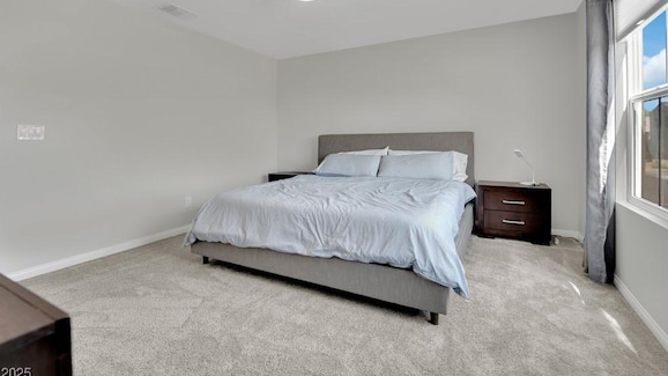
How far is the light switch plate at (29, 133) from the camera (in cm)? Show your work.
Opposite edges: (16, 132), (45, 132)
True size ≈ 23.0 cm
Apparent size = 45 - 16 = 29 px
Focal length ≈ 320 px
Distance from the camera = focal length · true size / apparent size = 320 · 23.0 / 29 = 253.8 cm
